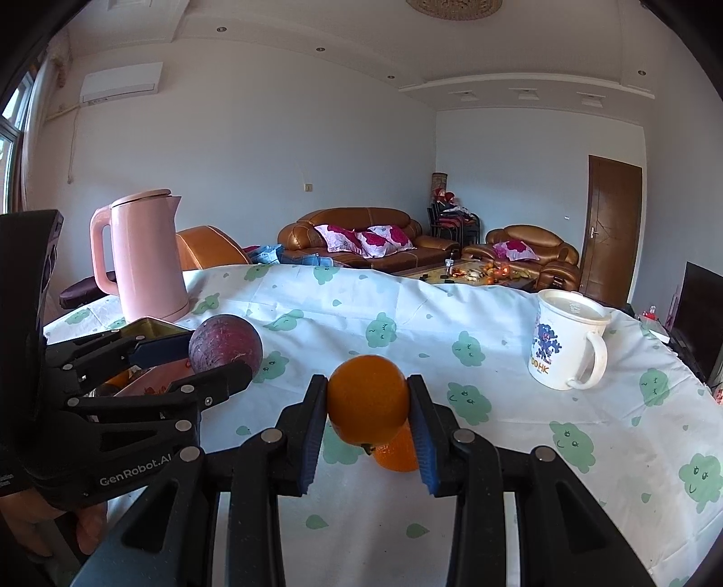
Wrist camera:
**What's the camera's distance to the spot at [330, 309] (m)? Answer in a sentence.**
The spot at [330, 309] sits 0.420 metres from the camera.

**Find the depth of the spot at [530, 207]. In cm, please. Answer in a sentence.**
The z-distance from the camera to the spot at [530, 207] is 333.0 centimetres.

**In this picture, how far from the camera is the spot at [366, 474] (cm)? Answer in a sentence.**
The range from the camera to the spot at [366, 474] is 17.5 centimetres.

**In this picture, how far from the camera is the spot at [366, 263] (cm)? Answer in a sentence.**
In camera coordinates, the spot at [366, 263] has a depth of 241.4 centimetres.

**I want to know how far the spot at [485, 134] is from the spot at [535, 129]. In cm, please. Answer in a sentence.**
The straight-line distance between the spot at [485, 134] and the spot at [535, 129] is 84.5 centimetres.

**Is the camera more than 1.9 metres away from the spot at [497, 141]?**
Yes.

